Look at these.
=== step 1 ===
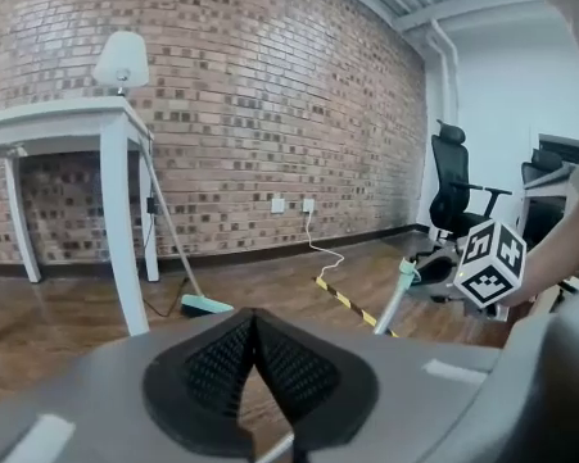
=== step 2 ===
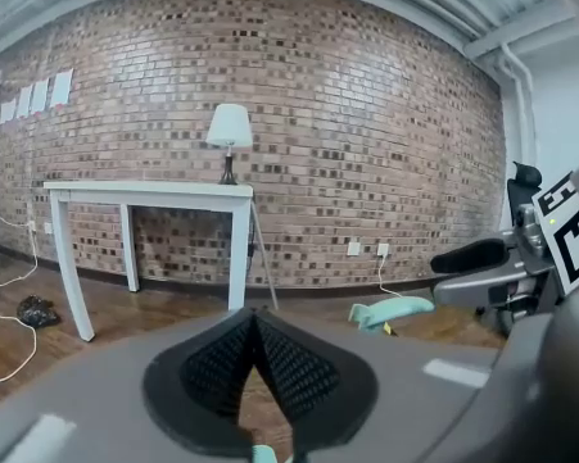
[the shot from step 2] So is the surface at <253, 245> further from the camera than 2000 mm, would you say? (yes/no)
No
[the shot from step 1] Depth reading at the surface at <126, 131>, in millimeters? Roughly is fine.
314 mm
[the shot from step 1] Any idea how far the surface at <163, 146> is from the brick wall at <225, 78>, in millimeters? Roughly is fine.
512 mm
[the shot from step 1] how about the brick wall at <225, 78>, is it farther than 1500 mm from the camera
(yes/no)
No
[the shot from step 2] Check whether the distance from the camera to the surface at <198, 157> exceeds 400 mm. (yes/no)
Yes
